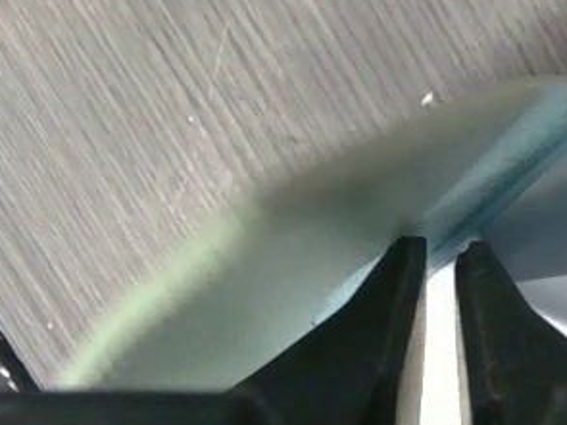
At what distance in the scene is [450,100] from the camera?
0.144 metres

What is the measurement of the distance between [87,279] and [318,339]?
0.471ft

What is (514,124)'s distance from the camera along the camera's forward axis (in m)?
0.134

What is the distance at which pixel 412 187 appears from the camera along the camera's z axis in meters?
0.152

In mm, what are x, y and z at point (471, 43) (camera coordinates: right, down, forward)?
(32, -29, 136)

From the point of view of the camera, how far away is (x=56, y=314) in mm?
248

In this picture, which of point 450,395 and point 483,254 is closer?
point 483,254

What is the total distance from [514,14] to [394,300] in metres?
0.052

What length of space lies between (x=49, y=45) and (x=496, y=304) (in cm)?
13.4

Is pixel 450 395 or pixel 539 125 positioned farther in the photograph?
pixel 450 395

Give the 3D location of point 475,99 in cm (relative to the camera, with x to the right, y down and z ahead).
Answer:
(3.3, -2.0, 14.0)

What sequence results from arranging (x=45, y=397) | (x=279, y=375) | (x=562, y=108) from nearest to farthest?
(x=45, y=397)
(x=279, y=375)
(x=562, y=108)

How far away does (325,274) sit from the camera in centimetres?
18.0

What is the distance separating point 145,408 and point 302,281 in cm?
15.1

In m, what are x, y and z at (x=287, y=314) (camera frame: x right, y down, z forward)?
(0.002, 0.023, 0.195)

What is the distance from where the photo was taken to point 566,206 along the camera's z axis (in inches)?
5.43

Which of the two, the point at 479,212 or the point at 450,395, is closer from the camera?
the point at 479,212

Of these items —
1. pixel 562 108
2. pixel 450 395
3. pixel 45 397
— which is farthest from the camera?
pixel 450 395

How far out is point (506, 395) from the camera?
77 millimetres

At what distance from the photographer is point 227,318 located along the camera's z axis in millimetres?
205

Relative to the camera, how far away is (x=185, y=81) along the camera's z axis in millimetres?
180

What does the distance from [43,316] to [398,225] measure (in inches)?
5.17

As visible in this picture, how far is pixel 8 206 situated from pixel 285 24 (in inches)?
4.41
